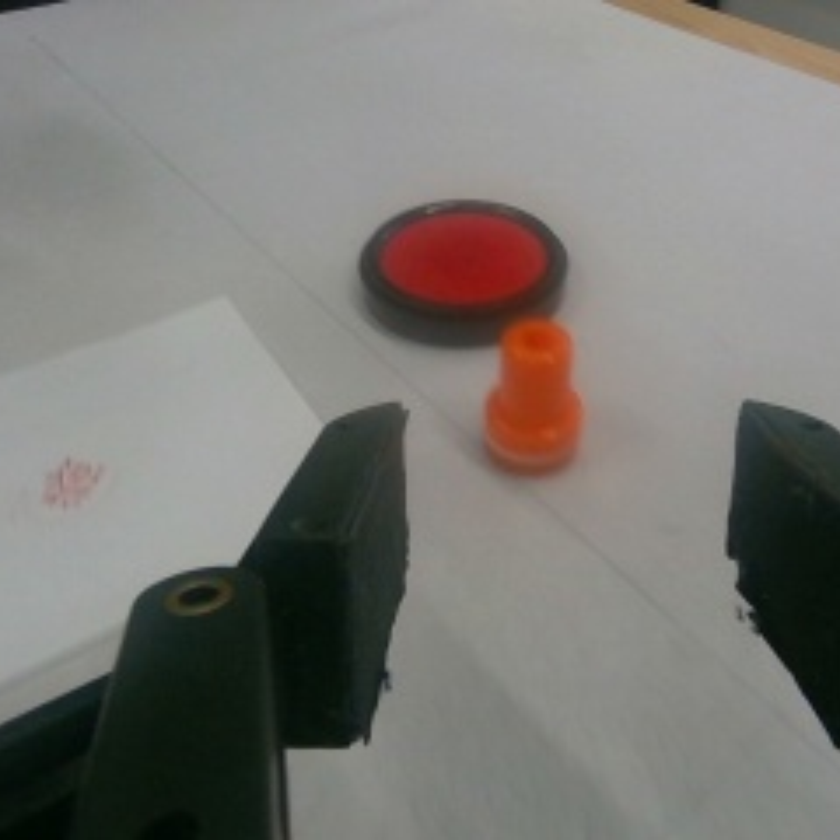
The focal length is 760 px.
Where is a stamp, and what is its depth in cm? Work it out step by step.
Position in the image: (533, 393)
Edge pixels: (533, 316), (533, 470)
Apparent span = 470 - 316 = 154 px
Actual span ≈ 3.9 cm
Distance from the camera = focal length · actual span / apparent span = 760 · 3.9 / 154 = 19.2 cm
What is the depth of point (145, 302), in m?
0.254
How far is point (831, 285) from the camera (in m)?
0.261
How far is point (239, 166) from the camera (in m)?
0.321
